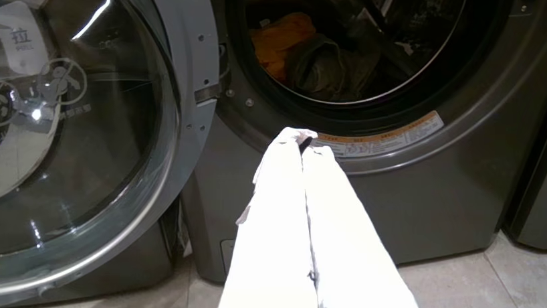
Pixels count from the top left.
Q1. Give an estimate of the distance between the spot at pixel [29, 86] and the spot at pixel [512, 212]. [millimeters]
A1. Roughly 977mm.

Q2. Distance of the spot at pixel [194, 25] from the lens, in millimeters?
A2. Somewhere near 546mm.

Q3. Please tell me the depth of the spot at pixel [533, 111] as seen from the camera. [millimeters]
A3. Close to 774mm.

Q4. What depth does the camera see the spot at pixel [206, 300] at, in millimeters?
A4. The depth is 911mm.

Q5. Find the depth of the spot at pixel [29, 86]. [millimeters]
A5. Estimated at 485mm.

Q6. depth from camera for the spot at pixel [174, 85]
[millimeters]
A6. Close to 559mm.

